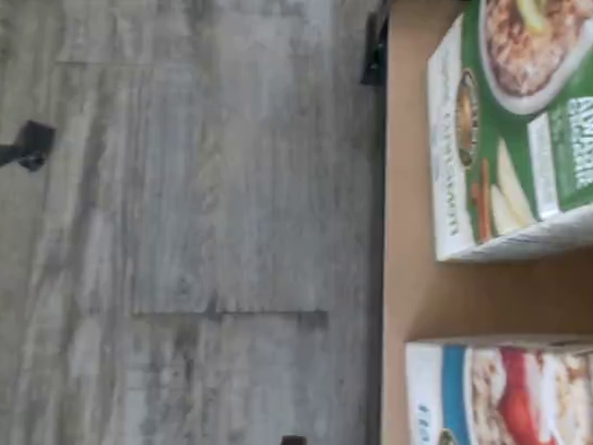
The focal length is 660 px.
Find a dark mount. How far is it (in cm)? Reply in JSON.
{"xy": [33, 147], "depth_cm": 46.7}
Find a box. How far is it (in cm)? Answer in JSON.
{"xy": [564, 75], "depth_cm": 22.6}
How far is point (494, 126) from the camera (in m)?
0.290
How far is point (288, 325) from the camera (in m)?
0.457
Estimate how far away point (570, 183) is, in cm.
22.2
